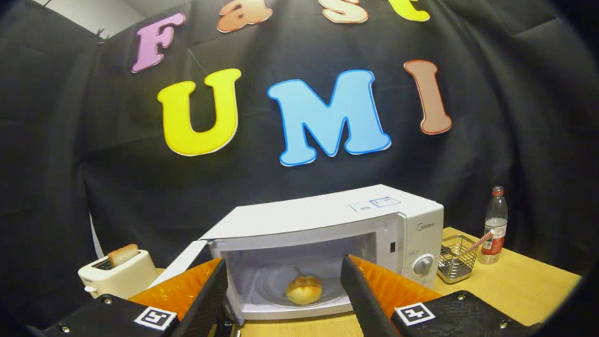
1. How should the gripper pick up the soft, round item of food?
Gently, without squashing it
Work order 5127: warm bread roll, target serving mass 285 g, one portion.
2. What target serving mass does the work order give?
The work order gives a target serving mass of 285 g.
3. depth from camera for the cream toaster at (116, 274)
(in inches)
11.9 inches
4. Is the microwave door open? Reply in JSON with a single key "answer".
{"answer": "yes"}
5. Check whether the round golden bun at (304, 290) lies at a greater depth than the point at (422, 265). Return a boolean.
true
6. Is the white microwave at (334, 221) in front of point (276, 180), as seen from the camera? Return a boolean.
true
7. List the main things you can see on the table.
Toaster, microwave, wire basket, bottle
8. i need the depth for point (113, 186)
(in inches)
24.4 inches
